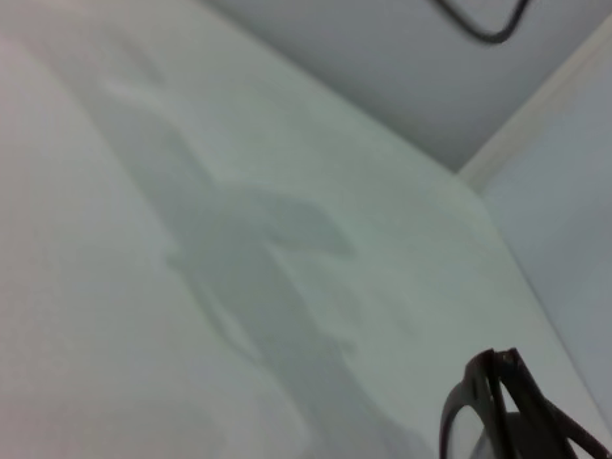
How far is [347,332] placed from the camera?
408 millimetres

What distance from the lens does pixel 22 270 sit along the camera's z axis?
0.29 metres

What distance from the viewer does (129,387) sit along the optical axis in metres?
0.28

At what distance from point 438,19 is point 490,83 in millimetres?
88

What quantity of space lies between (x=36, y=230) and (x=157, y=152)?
110mm

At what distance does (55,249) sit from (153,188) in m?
0.08

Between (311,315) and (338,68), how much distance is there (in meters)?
0.32

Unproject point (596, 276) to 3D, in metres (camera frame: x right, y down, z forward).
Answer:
(0.236, 0.038, 0.635)

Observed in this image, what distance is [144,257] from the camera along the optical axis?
0.34m

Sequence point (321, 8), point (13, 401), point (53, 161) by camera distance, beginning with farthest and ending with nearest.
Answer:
point (321, 8) > point (53, 161) > point (13, 401)

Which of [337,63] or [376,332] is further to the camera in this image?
[337,63]

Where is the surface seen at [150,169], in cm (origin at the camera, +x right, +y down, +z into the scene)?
(-7.5, -2.9, 39.0)

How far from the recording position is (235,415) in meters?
0.31

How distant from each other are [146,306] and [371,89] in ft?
1.36

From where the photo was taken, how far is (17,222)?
30.3cm

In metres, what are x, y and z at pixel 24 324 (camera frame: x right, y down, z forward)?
(-0.094, 0.032, 0.271)

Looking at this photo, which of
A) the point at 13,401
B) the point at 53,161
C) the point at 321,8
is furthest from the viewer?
the point at 321,8

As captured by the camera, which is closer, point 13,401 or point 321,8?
point 13,401

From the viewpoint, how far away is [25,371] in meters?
0.26

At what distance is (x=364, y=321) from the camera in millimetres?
428

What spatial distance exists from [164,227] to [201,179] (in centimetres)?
6.1

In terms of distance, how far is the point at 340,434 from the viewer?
1.119ft

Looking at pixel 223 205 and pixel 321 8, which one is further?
pixel 321 8
